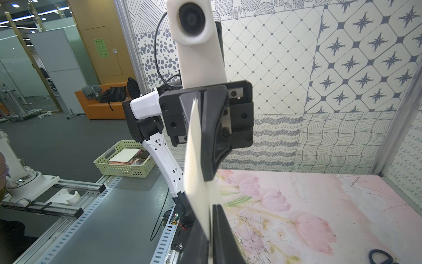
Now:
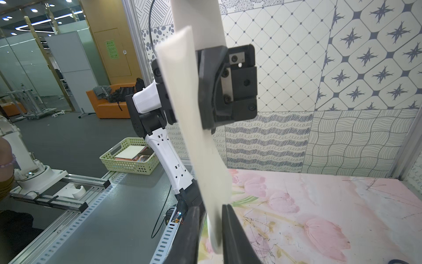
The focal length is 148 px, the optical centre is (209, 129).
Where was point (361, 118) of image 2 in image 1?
[346, 120]
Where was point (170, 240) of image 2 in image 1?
[168, 242]
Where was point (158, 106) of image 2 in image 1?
[157, 114]
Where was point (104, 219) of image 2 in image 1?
[101, 224]
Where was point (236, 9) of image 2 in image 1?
[229, 16]
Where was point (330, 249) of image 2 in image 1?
[319, 243]
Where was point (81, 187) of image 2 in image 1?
[75, 193]
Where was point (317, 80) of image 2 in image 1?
[306, 84]
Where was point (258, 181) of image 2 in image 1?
[252, 181]
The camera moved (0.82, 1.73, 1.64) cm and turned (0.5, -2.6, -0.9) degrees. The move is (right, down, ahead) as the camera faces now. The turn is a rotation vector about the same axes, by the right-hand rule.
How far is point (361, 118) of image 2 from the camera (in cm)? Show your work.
Same point in image 1: (346, 120)
Lens distortion: small
With the camera's turn undone = (346, 120) rotated by (-0.5, 2.6, 0.9) degrees = (359, 123)
Shift in y = 123 - 118 = 5 px, too small to triangulate
Depth by eye ≈ 55.6 cm
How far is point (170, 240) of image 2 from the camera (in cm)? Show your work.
Same point in image 1: (168, 242)
Lens distortion: small, but non-square pixels can throw off triangulation
Depth by eye ≈ 47.5 cm
